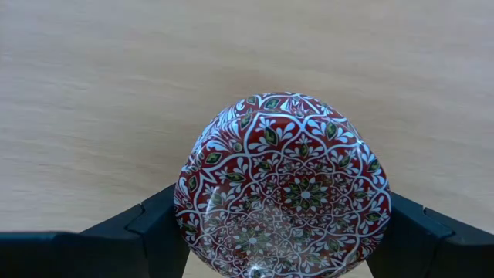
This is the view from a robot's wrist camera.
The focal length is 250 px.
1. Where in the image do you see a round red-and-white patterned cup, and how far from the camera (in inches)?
(283, 185), 2.7 inches
